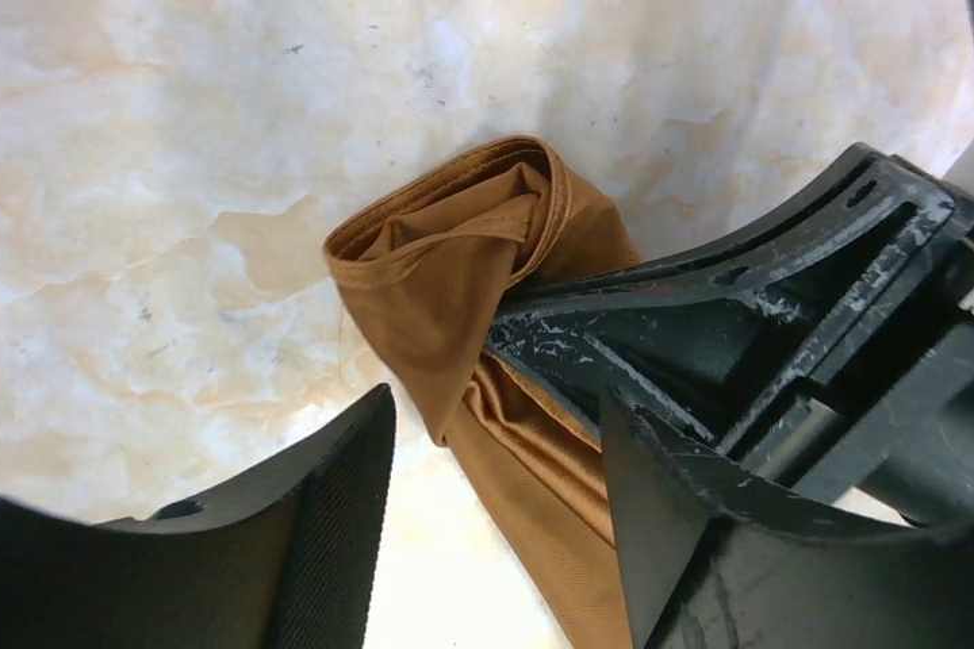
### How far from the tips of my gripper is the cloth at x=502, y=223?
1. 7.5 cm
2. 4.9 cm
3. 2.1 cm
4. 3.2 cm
2

